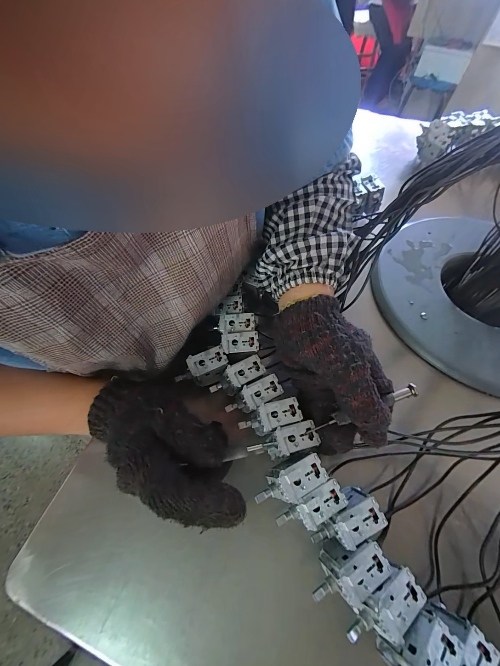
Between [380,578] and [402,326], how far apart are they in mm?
263

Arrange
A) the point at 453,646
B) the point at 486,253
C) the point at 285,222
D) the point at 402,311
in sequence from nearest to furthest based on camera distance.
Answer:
the point at 453,646 → the point at 285,222 → the point at 402,311 → the point at 486,253

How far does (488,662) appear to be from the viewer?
16.7cm

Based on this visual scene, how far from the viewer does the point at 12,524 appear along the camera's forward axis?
3.295 ft

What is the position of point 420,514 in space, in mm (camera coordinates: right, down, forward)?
(188, 200, 294)

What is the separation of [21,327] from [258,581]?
24.45 inches

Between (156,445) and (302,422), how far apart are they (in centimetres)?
12.3

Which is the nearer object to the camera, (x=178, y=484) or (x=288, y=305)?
(x=178, y=484)

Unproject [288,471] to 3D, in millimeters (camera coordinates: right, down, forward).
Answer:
(29, 106, 204)

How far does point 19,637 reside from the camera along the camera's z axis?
2.879ft

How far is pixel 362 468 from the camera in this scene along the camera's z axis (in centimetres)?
29.7

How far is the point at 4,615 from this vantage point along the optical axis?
35.41 inches

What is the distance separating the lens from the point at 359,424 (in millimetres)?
215

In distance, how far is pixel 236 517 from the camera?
17.5cm

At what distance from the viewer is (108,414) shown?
0.21m

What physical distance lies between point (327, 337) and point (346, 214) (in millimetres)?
148

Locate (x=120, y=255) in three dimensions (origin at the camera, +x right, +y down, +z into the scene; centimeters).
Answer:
(-8.7, -5.2, 17.8)

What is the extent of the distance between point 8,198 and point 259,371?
0.21 metres

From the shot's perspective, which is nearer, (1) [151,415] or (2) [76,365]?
(1) [151,415]

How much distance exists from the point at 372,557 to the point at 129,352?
243 mm

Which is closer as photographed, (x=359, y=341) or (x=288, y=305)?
(x=359, y=341)

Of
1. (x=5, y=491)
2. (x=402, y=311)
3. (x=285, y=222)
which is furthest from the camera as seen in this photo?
(x=5, y=491)

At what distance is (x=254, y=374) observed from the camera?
264mm
